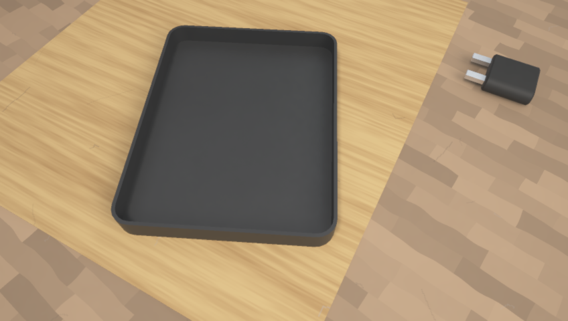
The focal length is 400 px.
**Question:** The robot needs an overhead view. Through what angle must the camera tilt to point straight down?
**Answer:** 32 deg

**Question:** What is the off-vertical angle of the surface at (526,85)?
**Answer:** 90 deg

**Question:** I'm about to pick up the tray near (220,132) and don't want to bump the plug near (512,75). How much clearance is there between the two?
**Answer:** 104 mm

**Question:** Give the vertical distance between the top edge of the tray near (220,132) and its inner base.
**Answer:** 14 mm

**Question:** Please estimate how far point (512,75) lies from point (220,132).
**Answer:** 232 mm

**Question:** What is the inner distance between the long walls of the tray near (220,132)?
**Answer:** 136 mm

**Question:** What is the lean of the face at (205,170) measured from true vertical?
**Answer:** 90 deg

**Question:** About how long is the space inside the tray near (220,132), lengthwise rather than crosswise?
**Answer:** 177 mm

